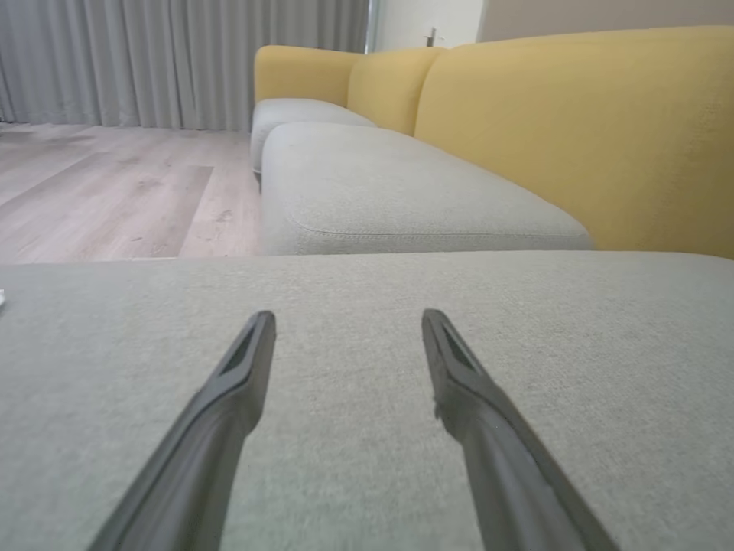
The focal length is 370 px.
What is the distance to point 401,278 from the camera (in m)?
0.325

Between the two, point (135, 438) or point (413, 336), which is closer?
point (135, 438)

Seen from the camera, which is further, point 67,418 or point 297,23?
point 297,23

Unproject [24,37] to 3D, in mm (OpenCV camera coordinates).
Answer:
(-2530, -1777, 2571)

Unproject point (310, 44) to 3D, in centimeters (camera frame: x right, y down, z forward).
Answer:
(-46.8, -192.5, 313.8)

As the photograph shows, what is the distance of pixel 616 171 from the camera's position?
693mm

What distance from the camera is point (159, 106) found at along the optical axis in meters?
3.019

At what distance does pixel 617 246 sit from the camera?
69.8cm

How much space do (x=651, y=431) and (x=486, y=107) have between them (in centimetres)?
106.9

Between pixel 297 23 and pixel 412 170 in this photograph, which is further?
pixel 297 23

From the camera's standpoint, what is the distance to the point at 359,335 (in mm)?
238

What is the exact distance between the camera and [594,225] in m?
0.734

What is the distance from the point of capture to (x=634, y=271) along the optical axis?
408 millimetres

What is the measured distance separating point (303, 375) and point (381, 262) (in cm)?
17.9

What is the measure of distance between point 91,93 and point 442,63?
2939mm

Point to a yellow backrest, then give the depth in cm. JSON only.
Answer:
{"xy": [605, 130], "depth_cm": 71.7}

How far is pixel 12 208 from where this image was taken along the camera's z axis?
1.296 m

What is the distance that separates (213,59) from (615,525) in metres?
3.654
